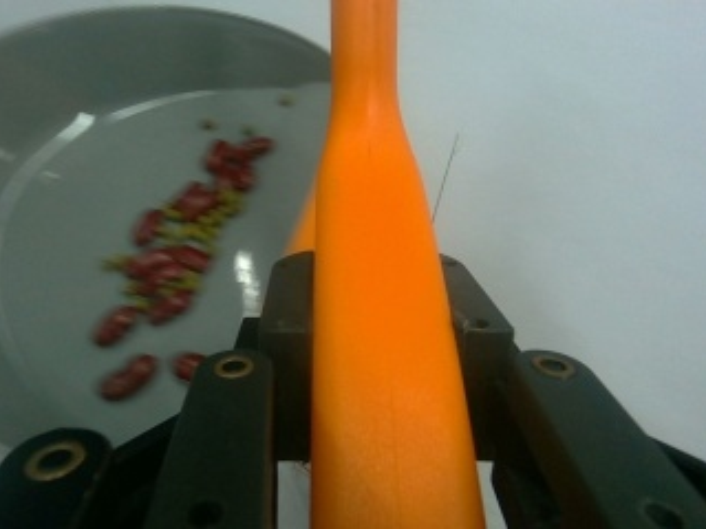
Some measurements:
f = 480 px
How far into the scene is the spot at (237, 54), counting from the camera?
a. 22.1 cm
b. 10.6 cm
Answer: a. 22.1 cm
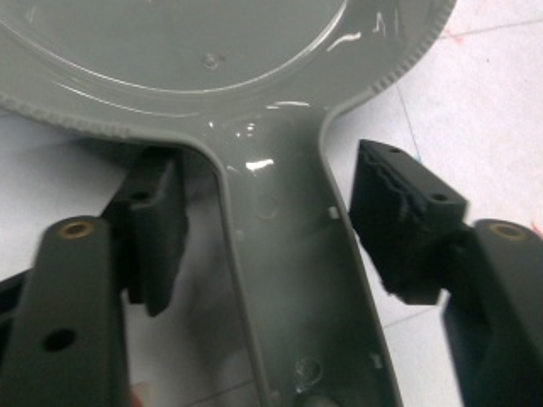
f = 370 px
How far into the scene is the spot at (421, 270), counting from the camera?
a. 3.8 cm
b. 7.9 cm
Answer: b. 7.9 cm
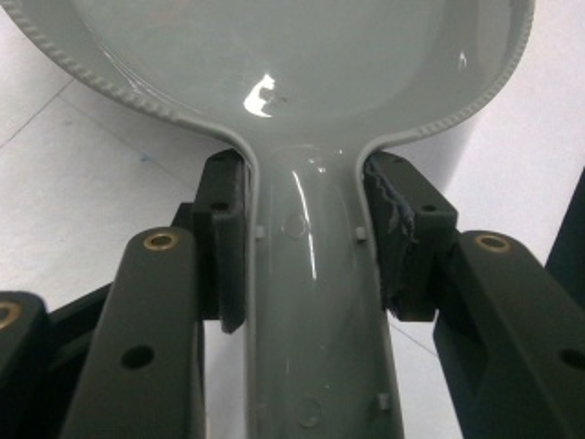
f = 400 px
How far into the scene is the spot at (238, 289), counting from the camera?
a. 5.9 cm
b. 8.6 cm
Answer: b. 8.6 cm
